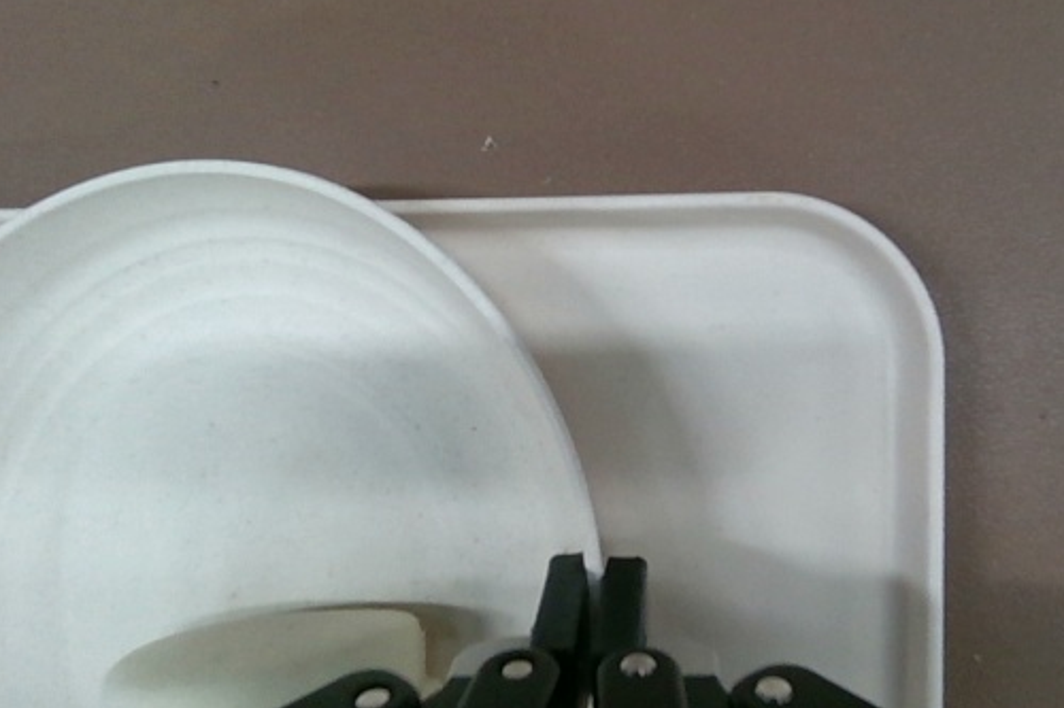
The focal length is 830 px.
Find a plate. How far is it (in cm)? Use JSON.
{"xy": [247, 400], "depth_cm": 17.8}
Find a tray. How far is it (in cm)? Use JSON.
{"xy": [739, 354], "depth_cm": 17.6}
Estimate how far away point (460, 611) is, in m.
0.17
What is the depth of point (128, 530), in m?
0.18
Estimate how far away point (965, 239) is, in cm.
17.4
